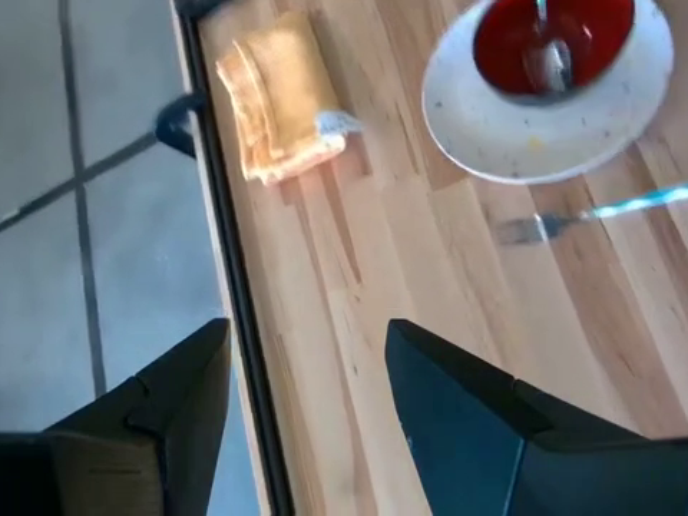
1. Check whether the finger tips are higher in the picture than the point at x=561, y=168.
no
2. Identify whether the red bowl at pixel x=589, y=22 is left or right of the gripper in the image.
right
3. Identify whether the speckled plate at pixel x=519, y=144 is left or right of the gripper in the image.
right
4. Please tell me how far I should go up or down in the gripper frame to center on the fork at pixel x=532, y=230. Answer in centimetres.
6.2 centimetres down
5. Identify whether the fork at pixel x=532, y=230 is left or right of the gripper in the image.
right
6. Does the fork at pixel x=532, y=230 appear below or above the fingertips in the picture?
above
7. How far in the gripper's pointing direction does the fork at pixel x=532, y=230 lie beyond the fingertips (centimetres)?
around 31.4 centimetres
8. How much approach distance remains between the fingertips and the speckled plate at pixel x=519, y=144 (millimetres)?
around 356 millimetres
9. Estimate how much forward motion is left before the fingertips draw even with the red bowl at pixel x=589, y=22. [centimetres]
around 33.9 centimetres
